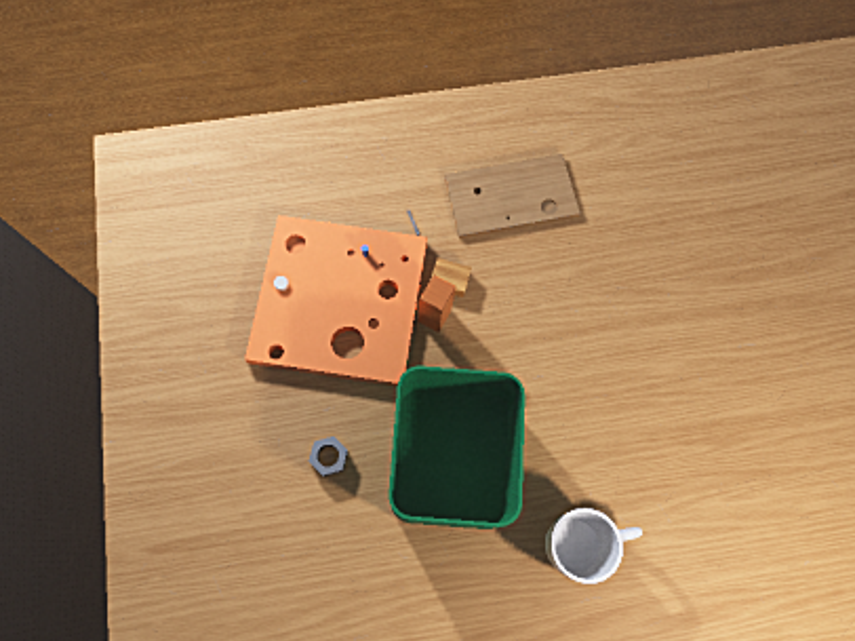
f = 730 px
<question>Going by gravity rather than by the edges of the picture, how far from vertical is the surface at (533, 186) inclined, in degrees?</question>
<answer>Approximately 90°.</answer>
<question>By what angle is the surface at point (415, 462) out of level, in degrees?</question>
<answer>Approximately 0°.</answer>
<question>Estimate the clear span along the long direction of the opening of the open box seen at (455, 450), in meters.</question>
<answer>Approximately 0.146 metres.</answer>
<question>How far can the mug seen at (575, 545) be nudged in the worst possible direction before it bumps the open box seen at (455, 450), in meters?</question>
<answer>Approximately 0.042 metres.</answer>
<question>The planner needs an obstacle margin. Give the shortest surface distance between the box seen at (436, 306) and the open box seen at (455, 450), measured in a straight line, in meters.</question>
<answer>Approximately 0.068 metres.</answer>
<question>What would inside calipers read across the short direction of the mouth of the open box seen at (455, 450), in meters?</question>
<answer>Approximately 0.124 metres.</answer>
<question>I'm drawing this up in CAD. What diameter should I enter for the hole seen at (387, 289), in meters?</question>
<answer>Approximately 0.024 metres.</answer>
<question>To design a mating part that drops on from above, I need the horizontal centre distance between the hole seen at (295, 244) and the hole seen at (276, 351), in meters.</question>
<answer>Approximately 0.136 metres.</answer>
